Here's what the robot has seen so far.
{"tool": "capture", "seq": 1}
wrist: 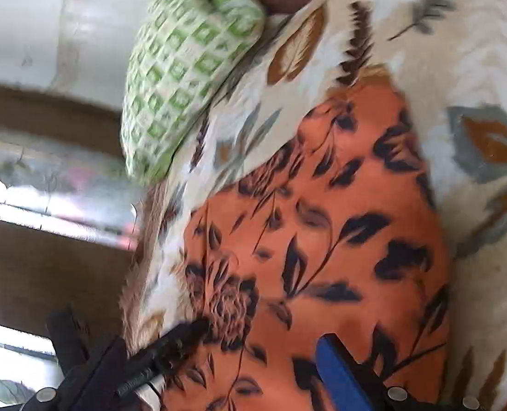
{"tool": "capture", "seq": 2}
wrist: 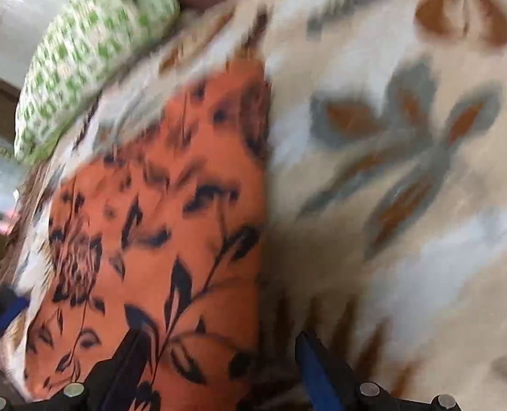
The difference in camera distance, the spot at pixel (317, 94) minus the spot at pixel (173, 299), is 3 inches.
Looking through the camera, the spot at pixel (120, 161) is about 9 inches away.
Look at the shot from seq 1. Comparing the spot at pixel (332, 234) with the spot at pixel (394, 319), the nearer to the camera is the spot at pixel (394, 319).
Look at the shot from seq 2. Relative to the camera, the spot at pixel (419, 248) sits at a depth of 5 inches.
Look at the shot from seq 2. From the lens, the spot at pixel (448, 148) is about 6 inches away.
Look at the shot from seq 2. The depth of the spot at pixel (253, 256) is 5 inches.
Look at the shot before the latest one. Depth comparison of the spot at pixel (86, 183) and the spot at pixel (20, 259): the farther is the spot at pixel (86, 183).
